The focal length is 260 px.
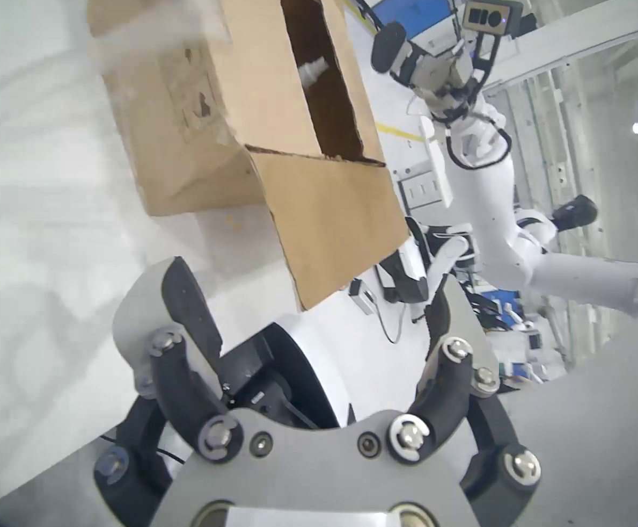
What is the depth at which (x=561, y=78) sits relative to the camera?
16.949 ft

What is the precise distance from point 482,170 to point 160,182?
1.692ft

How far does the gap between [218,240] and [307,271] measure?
0.611ft

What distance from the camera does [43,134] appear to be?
204mm

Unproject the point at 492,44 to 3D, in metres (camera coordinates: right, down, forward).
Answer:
(0.236, -0.299, 0.326)

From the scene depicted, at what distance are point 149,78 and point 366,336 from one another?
181.8 cm

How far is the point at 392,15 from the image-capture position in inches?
128.90

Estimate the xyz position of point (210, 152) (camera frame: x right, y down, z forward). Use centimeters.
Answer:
(-8.0, -8.2, 18.6)

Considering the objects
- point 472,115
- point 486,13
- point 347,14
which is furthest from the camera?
point 347,14

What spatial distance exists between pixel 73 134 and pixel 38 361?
201 millimetres

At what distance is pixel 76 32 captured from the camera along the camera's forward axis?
0.751 ft

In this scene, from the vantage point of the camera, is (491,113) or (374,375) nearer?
(491,113)

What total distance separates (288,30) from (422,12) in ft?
15.099

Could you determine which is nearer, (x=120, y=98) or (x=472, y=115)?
(x=120, y=98)

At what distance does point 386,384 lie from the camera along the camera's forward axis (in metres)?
1.956

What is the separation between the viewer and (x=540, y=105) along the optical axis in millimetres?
5604

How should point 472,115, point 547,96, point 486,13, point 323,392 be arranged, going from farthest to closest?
1. point 547,96
2. point 323,392
3. point 472,115
4. point 486,13

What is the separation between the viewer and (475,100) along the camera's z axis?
1.207 ft

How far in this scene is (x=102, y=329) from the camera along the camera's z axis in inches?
8.58

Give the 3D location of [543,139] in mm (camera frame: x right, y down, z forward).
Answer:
(5362, -2959, 5837)

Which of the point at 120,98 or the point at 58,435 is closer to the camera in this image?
the point at 58,435

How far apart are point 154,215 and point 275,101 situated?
0.172 meters

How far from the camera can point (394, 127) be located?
11.036ft
